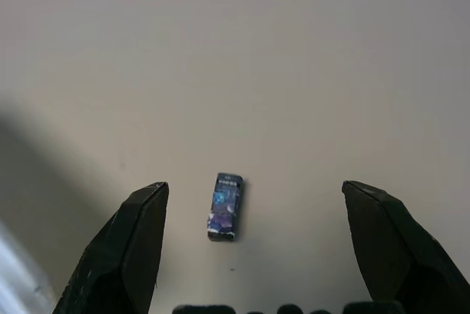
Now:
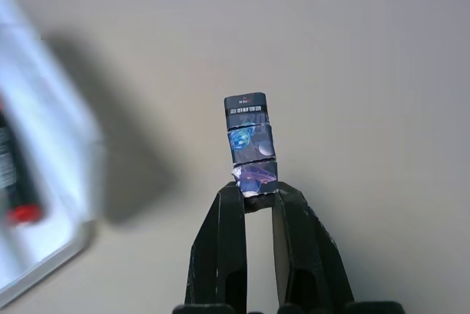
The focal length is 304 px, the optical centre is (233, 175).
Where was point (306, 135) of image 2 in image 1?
[274, 183]
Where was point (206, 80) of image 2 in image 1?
[150, 140]
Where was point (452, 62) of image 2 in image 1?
[405, 71]
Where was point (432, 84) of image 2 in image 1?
[391, 98]
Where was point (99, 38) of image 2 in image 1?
[17, 111]
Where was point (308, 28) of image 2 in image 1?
[250, 59]
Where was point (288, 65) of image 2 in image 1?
[237, 105]
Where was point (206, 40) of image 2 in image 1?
[142, 92]
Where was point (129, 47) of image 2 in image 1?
[55, 116]
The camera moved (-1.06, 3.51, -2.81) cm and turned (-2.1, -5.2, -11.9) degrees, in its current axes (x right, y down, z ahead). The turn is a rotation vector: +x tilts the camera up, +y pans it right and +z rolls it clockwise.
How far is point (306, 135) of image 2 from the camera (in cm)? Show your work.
Match in image 1: (274, 183)
Lens distortion: small
Corrected for the turn = (274, 183) rotated by (2.1, 5.2, 11.9) degrees = (301, 183)
Shift in y = 183 - 135 = 48 px
Pixels from centre = 183 - 175 = 8 px
Depth = (focal length * move down - pixels from centre * move ahead) / shift = (304 * 3.51 - 8 * (-2.81)) / 48 = (1067.04 - (-22.48)) / 48 = 1089.52 / 48 = 22.7 cm
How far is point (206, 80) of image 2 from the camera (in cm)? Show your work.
Match in image 1: (150, 140)
Lens distortion: small
Corrected for the turn = (150, 140) rotated by (2.1, 5.2, 11.9) degrees = (188, 116)
Shift in y = 116 - 80 = 36 px
Pixels from centre = 116 - 175 = -59 px
Depth = (focal length * move down - pixels from centre * move ahead) / shift = (304 * 3.51 - (-59) * (-2.81)) / 36 = (1067.04 - 165.79) / 36 = 901.25 / 36 = 25.0 cm
